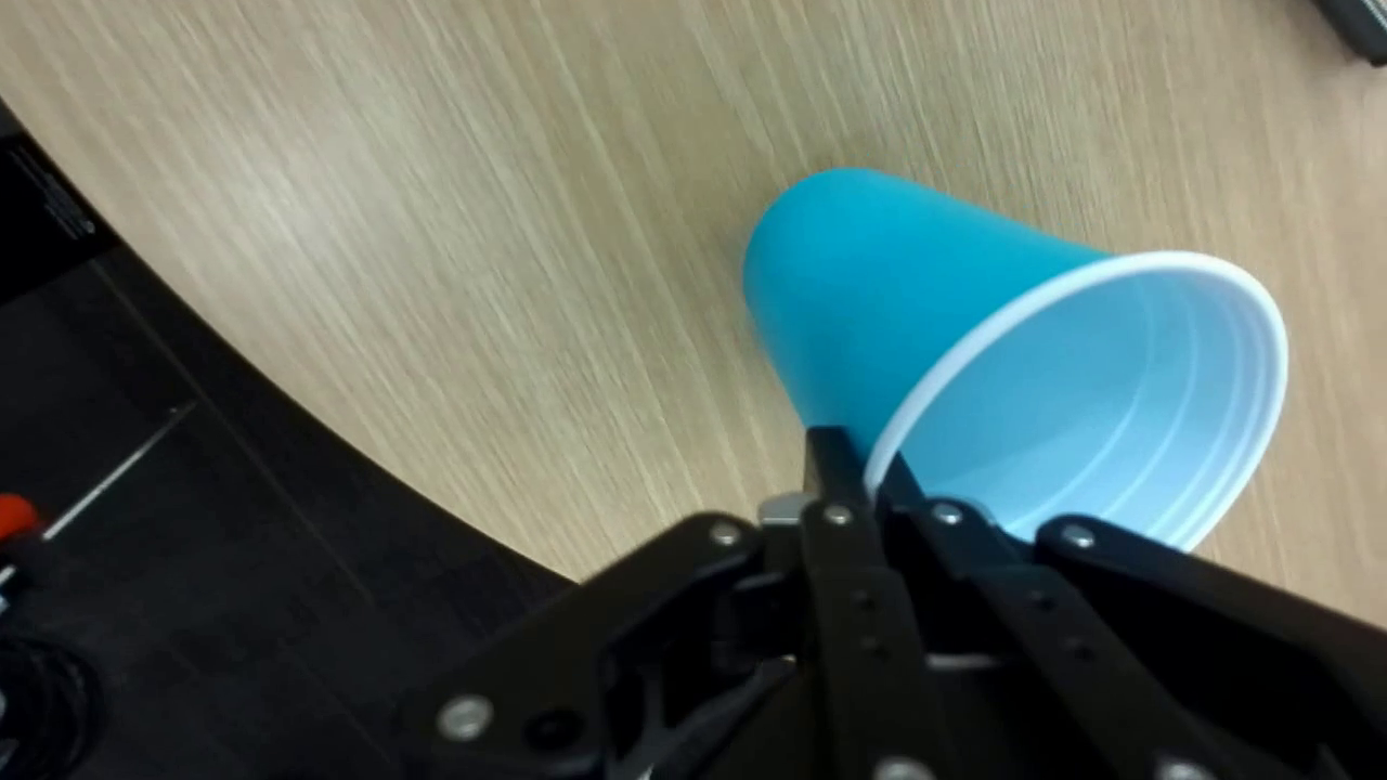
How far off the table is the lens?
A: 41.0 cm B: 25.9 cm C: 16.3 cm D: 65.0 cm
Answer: B
